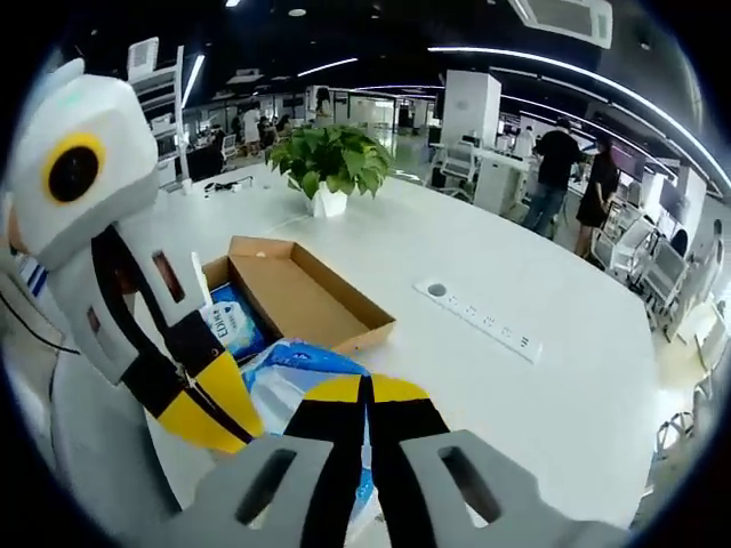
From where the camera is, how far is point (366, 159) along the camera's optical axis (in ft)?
2.041

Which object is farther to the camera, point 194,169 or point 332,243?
point 194,169

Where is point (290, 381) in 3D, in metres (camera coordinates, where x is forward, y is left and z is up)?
(0.123, 0.043, -0.065)

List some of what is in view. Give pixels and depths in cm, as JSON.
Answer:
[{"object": "package", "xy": [291, 371], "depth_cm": 12.8}, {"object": "power strip", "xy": [480, 323], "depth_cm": 40.9}, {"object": "potted plant", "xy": [326, 160], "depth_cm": 60.6}, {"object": "table", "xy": [514, 388], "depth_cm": 29.3}]

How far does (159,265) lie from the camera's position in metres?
0.079

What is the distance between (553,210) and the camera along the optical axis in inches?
76.85

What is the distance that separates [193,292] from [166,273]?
17 millimetres

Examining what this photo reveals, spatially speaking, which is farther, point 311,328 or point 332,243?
point 332,243

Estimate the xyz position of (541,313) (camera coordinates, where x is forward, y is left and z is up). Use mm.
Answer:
(424, -391, -97)

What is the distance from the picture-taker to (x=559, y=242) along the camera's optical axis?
212.7cm

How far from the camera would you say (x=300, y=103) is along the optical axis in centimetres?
539.7

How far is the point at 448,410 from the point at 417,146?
5.529m

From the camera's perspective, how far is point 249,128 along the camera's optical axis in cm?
452.3

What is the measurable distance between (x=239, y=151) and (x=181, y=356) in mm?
6108

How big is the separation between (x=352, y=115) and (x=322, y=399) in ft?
22.251

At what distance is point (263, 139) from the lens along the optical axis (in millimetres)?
4844

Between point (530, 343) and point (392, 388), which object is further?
point (530, 343)

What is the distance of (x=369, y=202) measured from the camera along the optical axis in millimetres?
875
